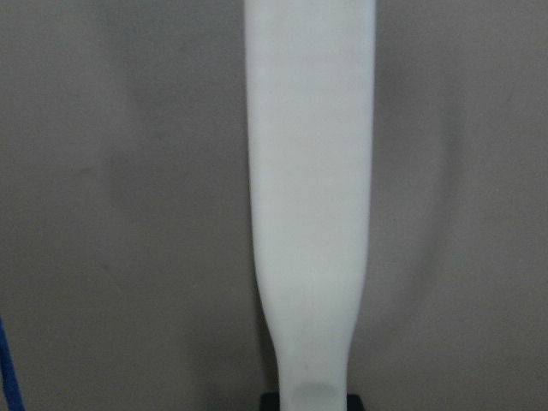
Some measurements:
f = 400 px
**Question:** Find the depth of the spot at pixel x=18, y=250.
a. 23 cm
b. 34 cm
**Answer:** a

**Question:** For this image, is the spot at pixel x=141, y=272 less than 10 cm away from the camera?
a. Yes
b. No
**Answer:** b

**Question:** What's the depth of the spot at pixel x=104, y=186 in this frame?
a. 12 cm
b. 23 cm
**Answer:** b

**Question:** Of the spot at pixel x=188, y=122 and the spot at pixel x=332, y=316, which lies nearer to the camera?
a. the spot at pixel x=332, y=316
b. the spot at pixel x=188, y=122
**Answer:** a

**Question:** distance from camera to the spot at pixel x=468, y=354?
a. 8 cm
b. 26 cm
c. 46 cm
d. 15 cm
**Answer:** b

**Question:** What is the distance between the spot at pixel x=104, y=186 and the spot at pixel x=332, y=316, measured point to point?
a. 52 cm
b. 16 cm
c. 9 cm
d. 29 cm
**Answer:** b

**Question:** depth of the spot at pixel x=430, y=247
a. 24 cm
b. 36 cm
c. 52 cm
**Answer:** a

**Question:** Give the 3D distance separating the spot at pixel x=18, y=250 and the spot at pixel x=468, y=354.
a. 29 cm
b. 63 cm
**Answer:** a

